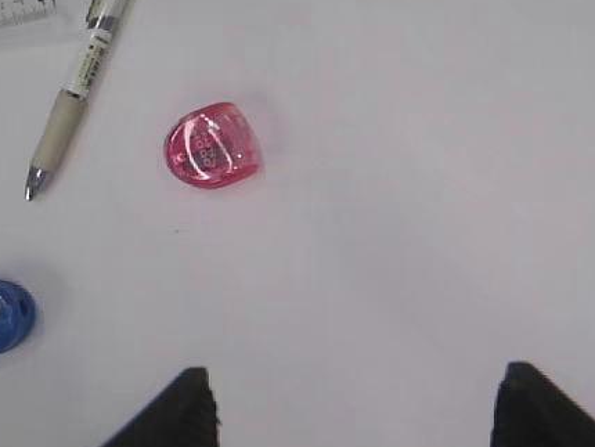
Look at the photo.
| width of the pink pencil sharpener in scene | 0.043 m |
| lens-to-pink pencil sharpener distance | 0.318 m |
